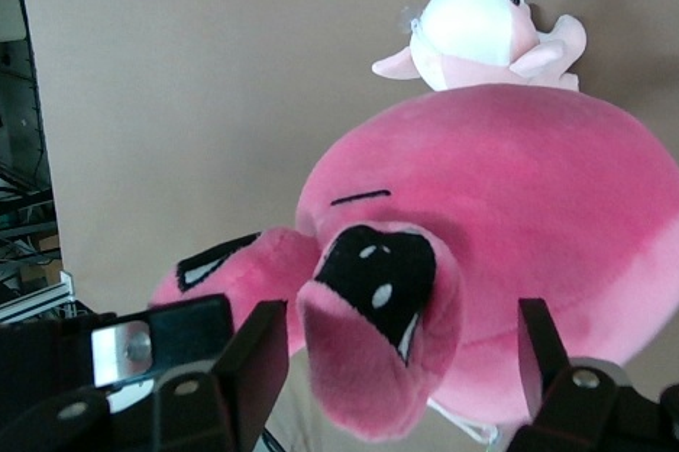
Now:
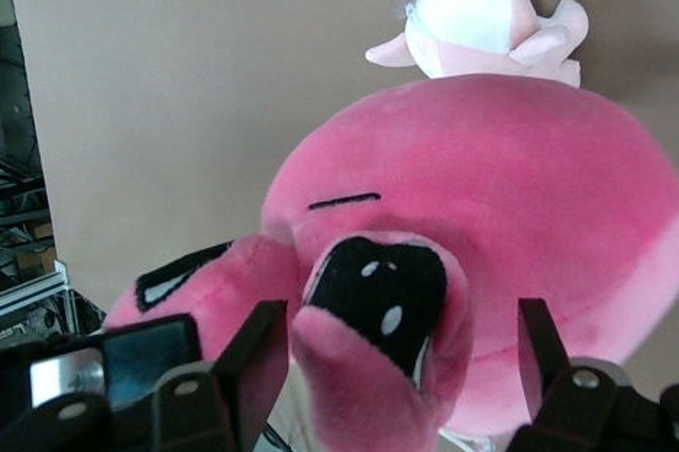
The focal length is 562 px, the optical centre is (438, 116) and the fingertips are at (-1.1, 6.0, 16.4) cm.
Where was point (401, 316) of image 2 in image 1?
[391, 293]
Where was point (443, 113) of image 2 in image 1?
[453, 119]
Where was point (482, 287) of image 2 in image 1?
[477, 276]
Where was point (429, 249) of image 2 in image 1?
[422, 237]
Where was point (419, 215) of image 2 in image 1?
[422, 209]
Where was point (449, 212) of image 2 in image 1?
[449, 207]
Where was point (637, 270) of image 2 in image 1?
[631, 266]
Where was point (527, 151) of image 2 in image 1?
[527, 153]
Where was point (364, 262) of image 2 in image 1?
[363, 246]
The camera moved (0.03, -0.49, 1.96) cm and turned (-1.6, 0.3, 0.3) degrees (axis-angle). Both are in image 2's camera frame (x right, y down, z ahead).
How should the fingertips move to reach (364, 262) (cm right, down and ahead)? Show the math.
Same point in image 1: (363, 246)
Lens distortion: small
With the camera's turn undone = (363, 246) rotated by (1.6, -0.3, -0.3) degrees = (361, 230)
Disparity in y = 230 - 262 = -32 px
Pixels from centre = 230 - 116 = 114 px
Depth = (focal length * move down - pixels from centre * move ahead) / disparity = (562 * (-0.49) - 114 * 1.96) / (-32) = (-275.38 - 223.44) / (-32) = -498.82 / (-32) = 15.6 cm
Right of the camera = (x - centre x) * depth / focal length = (364 - 438) * 15.6 / 562 = -2.1 cm
Down from the camera = (y - centre y) * depth / focal length = (262 - 116) * 15.6 / 562 = 4.1 cm
Offset = (right, down, depth) - fingertips = (-2.1, 4.1, 15.6) - (-1.1, 6.0, 16.4) = (-1.0, -1.9, -0.8) cm
Between the fingers? no
